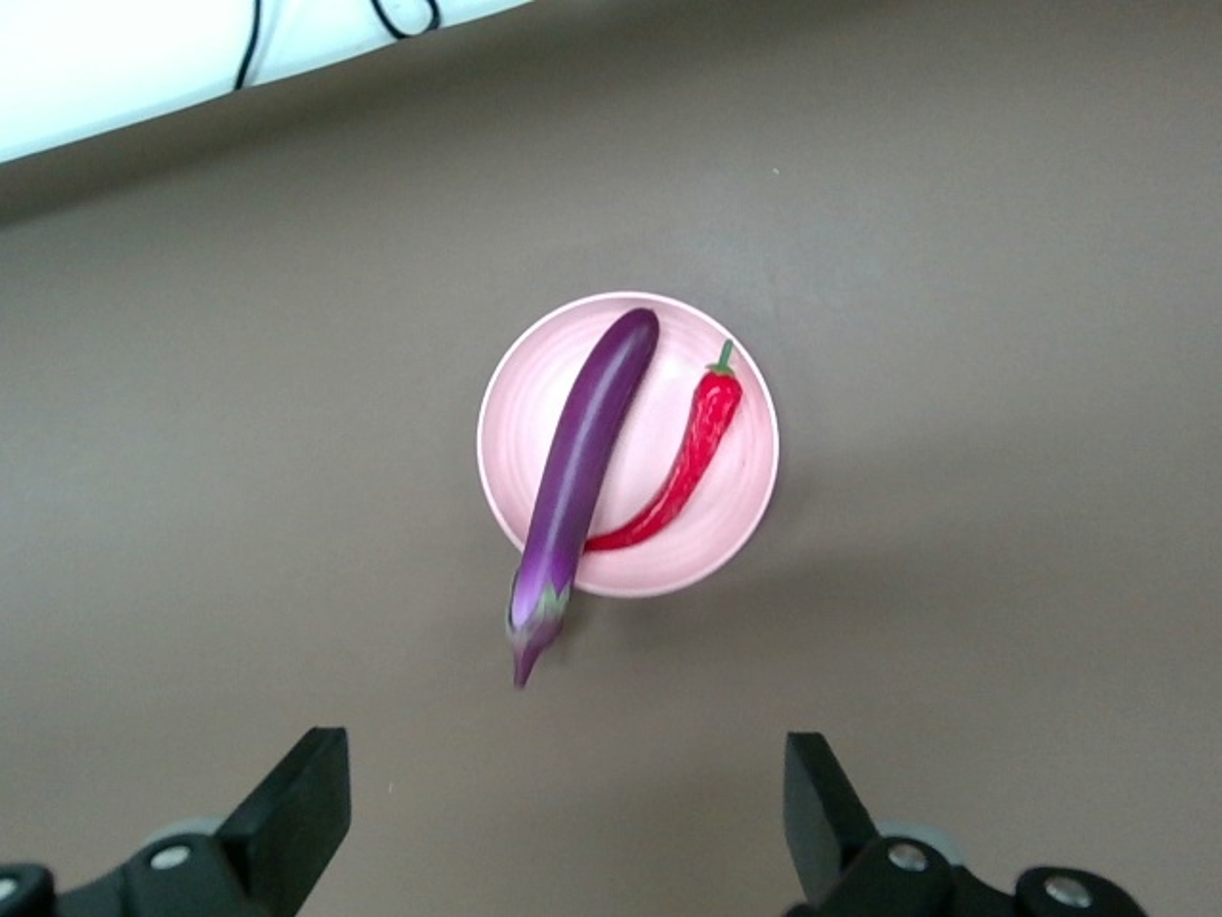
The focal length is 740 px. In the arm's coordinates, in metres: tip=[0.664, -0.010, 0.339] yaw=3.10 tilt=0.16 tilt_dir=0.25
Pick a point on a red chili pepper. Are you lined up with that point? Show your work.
Red chili pepper: pixel (684, 469)
Going straight down, the gripper lands at: (677, 495)
Offset right in the image: about 0.005 m
Offset up in the image: about 0.018 m
Image right, in the arm's axes = (cos(yaw), sin(yaw)) = (cos(3.10), sin(3.10)) = (-0.999, 0.042)
Image up, in the arm's axes = (-sin(yaw), cos(yaw)) = (-0.042, -0.999)
Move = offset right * image right + offset up * image up = 0.005 * (-0.999, 0.042) + 0.018 * (-0.042, -0.999) = (-0.006, -0.018) m
New position = tip + move = (0.664, -0.010) + (-0.006, -0.018) = (0.658, -0.028) m
Length of the move = sqrt((-0.006)^2 + (-0.018)^2) = 0.019 m
Lined up (within 0.02 m)? 0.019 < 0.02, so yes
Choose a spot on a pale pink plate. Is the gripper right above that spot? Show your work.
Pale pink plate: pixel (508, 411)
Going straight down, the gripper lands at: (677, 495)
Offset right in the image: about -0.113 m
Offset up in the image: about 0.055 m
Image right, in the arm's axes = (cos(yaw), sin(yaw)) = (cos(3.10), sin(3.10)) = (-0.999, 0.042)
Image up, in the arm's axes = (-sin(yaw), cos(yaw)) = (-0.042, -0.999)
Move = offset right * image right + offset up * image up = -0.113 * (-0.999, 0.042) + 0.055 * (-0.042, -0.999) = (0.111, -0.060) m
New position = tip + move = (0.664, -0.010) + (0.111, -0.060) = (0.775, -0.070) m
Length of the move = sqrt(0.111^2 + (-0.060)^2) = 0.126 m
Lined up (within 0.02 m)? 0.126 >= 0.02, so no
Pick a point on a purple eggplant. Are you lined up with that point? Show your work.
Purple eggplant: pixel (583, 461)
Going straight down, the gripper lands at: (677, 495)
Offset right in the image: about -0.056 m
Offset up in the image: about 0.026 m
Image right, in the arm's axes = (cos(yaw), sin(yaw)) = (cos(3.10), sin(3.10)) = (-0.999, 0.042)
Image up, in the arm's axes = (-sin(yaw), cos(yaw)) = (-0.042, -0.999)
Move = offset right * image right + offset up * image up = -0.056 * (-0.999, 0.042) + 0.026 * (-0.042, -0.999) = (0.055, -0.028) m
New position = tip + move = (0.664, -0.010) + (0.055, -0.028) = (0.719, -0.038) m
Length of the move = sqrt(0.055^2 + (-0.028)^2) = 0.062 m
Lined up (within 0.02 m)? 0.062 >= 0.02, so no
